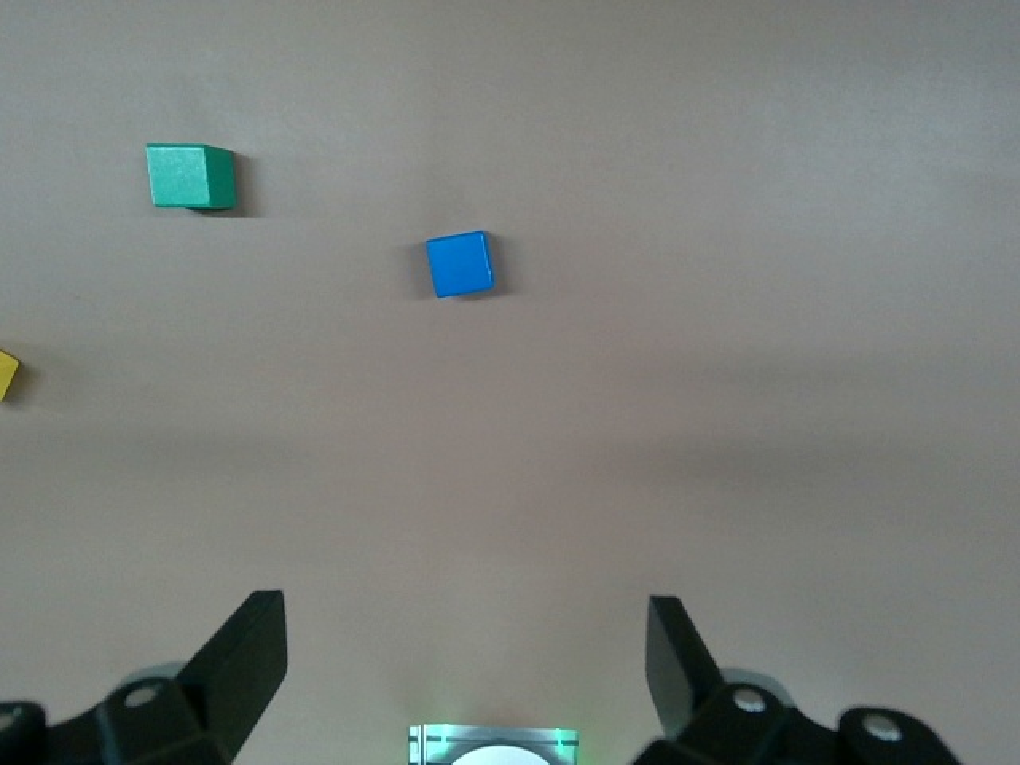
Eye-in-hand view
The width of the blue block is 55 millimeters.
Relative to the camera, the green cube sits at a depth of 500 millimeters.
